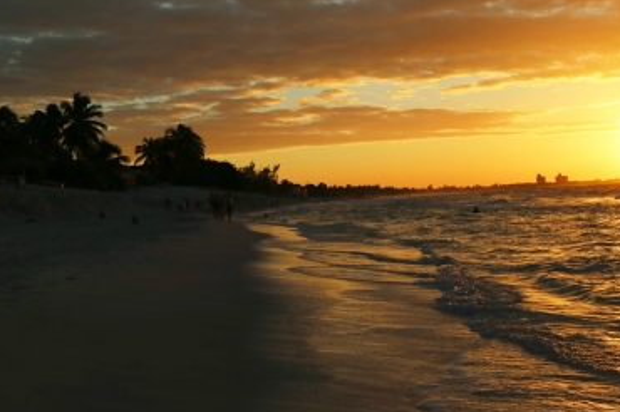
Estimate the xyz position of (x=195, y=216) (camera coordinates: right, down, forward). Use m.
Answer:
(-8.87, 0.88, 54.95)

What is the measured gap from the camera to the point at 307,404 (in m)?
5.90

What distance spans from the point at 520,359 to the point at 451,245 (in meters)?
18.1

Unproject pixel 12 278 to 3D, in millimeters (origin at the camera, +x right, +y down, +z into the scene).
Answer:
(-4923, 1221, 11925)

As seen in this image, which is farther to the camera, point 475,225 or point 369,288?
point 475,225

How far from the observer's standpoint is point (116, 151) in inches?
3119

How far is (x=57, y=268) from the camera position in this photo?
14217 mm

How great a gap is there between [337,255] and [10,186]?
29.9 m

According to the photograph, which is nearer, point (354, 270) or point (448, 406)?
point (448, 406)

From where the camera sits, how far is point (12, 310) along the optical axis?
8.93 metres

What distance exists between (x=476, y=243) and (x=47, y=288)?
59.1 feet

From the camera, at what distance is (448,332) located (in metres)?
9.53

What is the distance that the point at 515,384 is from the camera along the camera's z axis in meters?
6.70

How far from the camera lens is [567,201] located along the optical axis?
6654cm

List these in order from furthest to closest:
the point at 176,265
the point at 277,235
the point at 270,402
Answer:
the point at 277,235 > the point at 176,265 > the point at 270,402

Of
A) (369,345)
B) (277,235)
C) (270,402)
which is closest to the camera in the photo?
(270,402)

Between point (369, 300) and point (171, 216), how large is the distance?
41.1 metres

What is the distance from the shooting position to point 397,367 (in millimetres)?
7444

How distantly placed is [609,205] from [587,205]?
82.4 inches

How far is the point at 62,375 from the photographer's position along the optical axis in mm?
6216

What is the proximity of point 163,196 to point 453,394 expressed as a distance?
238 feet

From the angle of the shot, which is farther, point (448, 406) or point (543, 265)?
point (543, 265)

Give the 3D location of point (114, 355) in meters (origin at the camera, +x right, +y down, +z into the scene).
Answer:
(-1.96, 1.52, 7.14)
